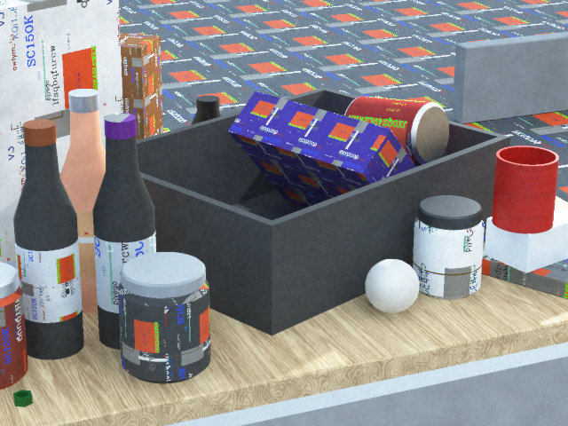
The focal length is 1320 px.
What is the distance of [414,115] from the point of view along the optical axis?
1513 mm

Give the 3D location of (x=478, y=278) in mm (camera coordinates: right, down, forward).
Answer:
(210, 70, 1425)

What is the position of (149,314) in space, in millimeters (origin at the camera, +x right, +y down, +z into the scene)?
(-123, 93, 1212)

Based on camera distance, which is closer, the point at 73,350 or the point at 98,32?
the point at 73,350

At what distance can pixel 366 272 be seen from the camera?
56.16 inches

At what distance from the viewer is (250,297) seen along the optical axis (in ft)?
4.416

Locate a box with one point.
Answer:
[315, 149]

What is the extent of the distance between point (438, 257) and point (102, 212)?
0.367m

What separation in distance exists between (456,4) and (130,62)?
4.191 metres

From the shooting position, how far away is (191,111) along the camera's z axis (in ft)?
13.570

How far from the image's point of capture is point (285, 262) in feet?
4.342

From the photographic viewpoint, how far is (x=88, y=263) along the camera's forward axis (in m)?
1.364

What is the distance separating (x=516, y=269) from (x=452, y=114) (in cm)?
270.1

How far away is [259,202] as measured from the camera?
1681mm

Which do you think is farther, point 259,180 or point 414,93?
point 414,93

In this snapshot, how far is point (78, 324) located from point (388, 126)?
1.480 ft

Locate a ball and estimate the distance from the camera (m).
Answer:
[391, 286], 1.356 m

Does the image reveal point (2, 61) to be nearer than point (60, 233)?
No

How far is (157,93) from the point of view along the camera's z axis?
1618 mm
